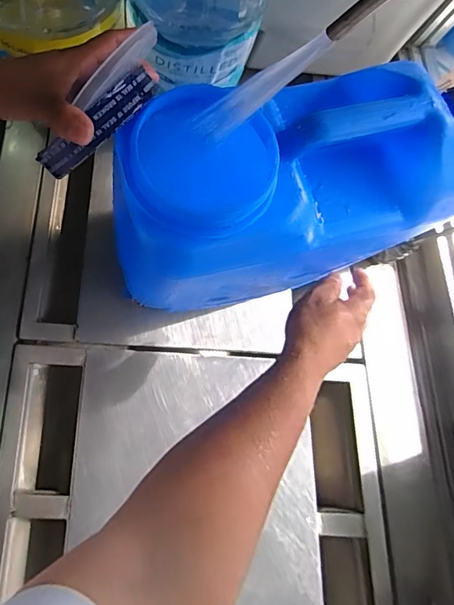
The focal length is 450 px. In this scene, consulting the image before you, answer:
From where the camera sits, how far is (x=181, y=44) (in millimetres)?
523

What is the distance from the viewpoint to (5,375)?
711 mm

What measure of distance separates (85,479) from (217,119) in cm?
55.2

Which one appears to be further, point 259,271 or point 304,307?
point 304,307

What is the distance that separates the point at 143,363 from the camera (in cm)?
72.4

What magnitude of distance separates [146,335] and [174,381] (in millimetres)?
77

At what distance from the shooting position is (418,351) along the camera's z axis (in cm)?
82.4

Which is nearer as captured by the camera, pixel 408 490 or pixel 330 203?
pixel 330 203

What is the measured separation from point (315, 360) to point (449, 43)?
816 millimetres

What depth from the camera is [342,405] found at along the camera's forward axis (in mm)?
810

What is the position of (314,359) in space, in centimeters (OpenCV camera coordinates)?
(7.5, 3.9, 47.5)

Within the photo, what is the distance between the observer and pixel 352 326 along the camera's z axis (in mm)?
510

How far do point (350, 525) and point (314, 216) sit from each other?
52.0cm

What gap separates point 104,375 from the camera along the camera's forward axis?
0.715 meters

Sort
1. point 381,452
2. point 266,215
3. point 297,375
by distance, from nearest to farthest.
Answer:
point 266,215
point 297,375
point 381,452

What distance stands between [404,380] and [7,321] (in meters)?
0.627

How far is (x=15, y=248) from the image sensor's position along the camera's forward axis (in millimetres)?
701

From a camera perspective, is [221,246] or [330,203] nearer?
[221,246]

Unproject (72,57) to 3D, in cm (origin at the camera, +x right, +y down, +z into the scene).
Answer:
(-12.3, -19.6, 30.8)

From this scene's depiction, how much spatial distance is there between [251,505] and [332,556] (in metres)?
0.460

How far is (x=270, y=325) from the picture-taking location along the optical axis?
2.464 ft

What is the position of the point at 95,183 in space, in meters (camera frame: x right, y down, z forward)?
(-0.233, -0.213, 0.742)

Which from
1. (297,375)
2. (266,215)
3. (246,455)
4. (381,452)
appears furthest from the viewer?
(381,452)
